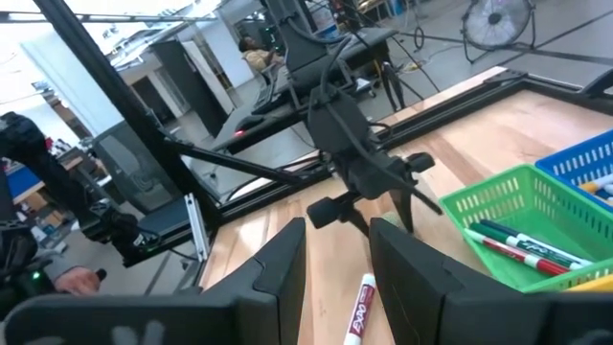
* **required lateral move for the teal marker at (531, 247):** Right.
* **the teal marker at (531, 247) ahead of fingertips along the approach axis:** 0.179 meters.
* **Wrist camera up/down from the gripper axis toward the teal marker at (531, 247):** Down.
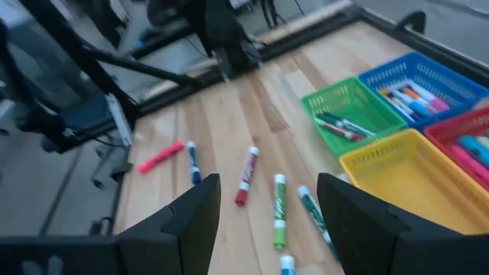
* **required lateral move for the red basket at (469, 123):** Right.
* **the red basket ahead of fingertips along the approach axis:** 0.226 meters.
